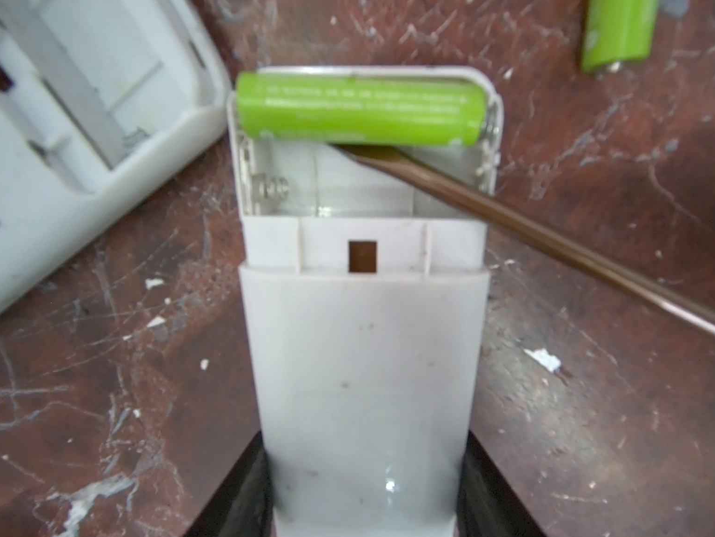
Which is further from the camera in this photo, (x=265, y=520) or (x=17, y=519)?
(x=17, y=519)

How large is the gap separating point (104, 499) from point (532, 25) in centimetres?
18.4

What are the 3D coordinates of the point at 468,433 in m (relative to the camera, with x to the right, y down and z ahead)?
(0.031, 0.043, 0.085)

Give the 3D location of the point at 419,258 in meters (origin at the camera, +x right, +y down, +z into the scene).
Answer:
(0.013, -0.002, 0.064)

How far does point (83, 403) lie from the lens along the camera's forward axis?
0.102 metres

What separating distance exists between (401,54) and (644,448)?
12.4 cm

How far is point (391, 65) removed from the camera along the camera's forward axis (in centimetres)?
6.7

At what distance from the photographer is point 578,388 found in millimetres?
87

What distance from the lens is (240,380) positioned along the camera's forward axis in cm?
9.5

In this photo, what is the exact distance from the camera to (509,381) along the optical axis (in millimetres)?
88

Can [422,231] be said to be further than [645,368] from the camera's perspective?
No

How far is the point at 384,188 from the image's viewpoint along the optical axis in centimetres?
6.7

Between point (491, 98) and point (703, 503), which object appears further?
point (703, 503)

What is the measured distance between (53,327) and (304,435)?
0.080 metres

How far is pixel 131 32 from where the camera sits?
6.6 cm

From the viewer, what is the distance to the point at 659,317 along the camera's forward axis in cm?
7.9

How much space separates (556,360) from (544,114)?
6.0cm

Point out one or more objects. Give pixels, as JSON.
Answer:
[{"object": "remote control", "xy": [364, 354]}, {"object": "battery", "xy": [359, 107]}]
